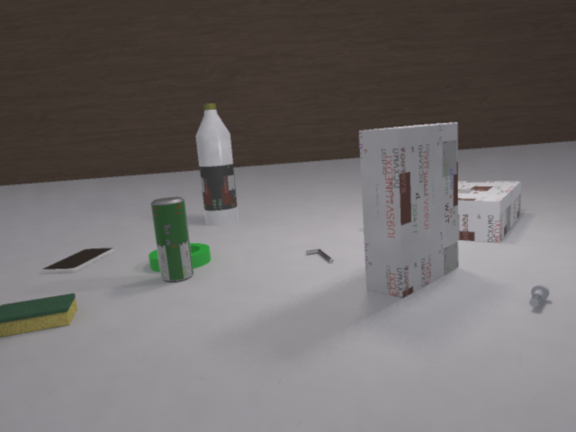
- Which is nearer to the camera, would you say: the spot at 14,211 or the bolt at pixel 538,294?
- The bolt at pixel 538,294.
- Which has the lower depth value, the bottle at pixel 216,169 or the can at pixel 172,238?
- The can.
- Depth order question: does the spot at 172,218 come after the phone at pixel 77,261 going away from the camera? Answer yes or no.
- No.
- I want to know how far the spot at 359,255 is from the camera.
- ~78.5 cm.
